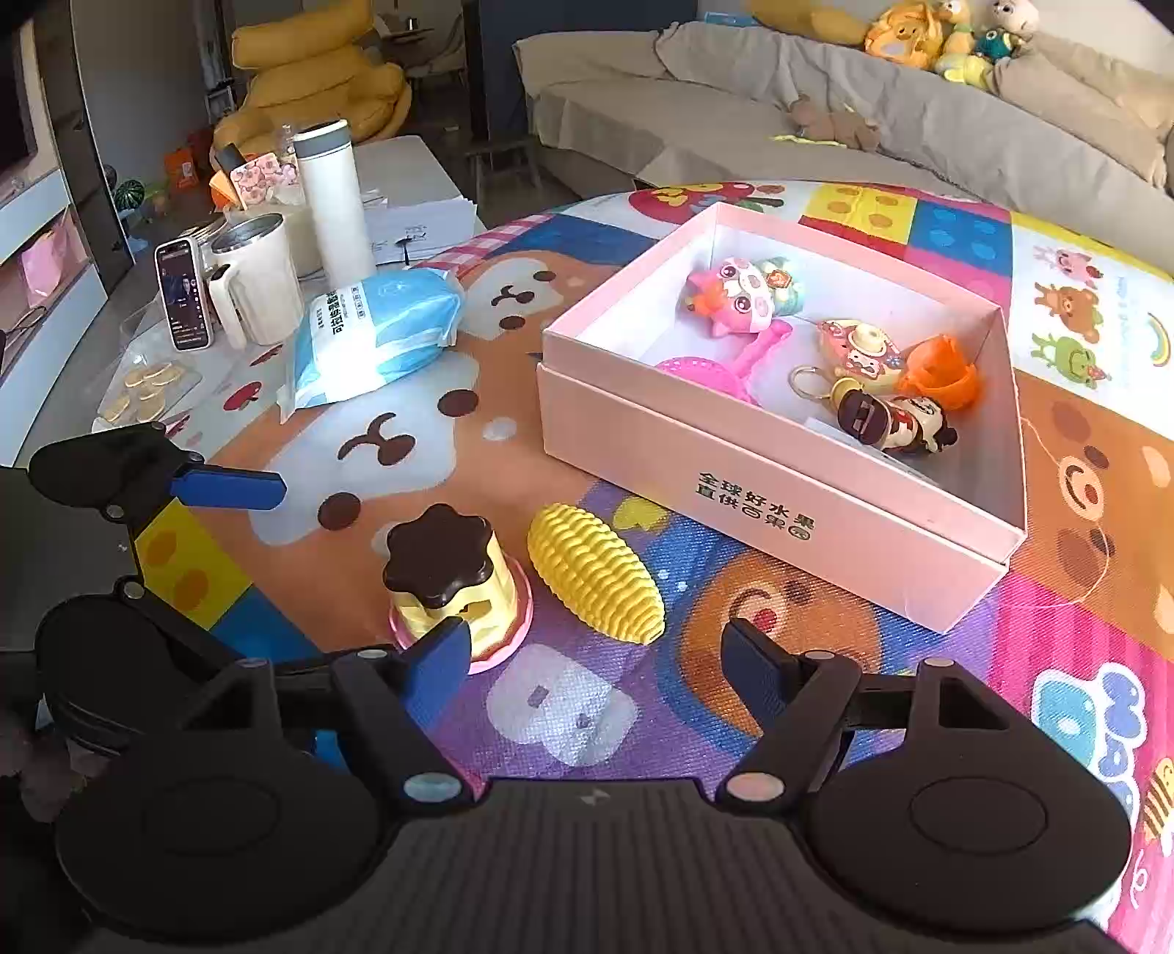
How wide is the golden toy corn cob from the gripper's point of view? (in cm) Digits only.
3.0

How far would I have to move to get from the pink box at pixel (919, 538) to the pink pig toy at pixel (731, 293) in a straight line? (in cm) Digits only.
19.4

which is deeper the pink pig toy at pixel (731, 293) or the golden toy corn cob
pink pig toy

From this vantage point, how far off is the pink box? (in cm) Digits only.
17.0

How much length does the golden toy corn cob have? (in cm) Digits only.
6.3

